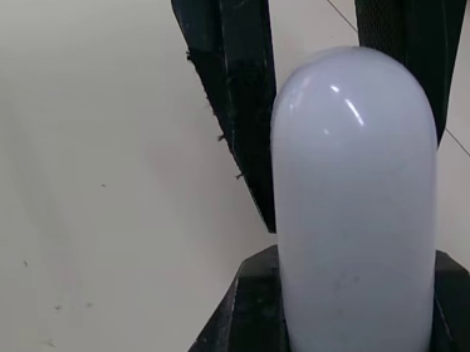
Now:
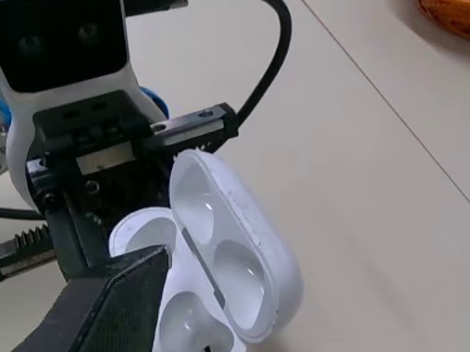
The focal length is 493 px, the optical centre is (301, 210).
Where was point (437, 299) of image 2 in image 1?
hidden
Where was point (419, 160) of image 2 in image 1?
hidden
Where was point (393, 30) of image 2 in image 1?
out of view
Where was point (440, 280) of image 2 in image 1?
hidden
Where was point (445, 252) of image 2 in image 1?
[455, 221]
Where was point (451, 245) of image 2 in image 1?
[461, 213]
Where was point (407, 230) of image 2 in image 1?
hidden
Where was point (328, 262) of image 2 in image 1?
hidden
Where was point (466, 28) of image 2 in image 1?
out of view
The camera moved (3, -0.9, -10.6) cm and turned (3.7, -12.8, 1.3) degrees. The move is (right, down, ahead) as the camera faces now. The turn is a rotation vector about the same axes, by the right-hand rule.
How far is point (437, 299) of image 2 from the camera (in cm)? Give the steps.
In image 1: hidden, so can't triangulate
Depth by eye ≈ 28.8 cm
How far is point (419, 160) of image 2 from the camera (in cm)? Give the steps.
In image 1: hidden, so can't triangulate
Depth by eye ≈ 37.3 cm
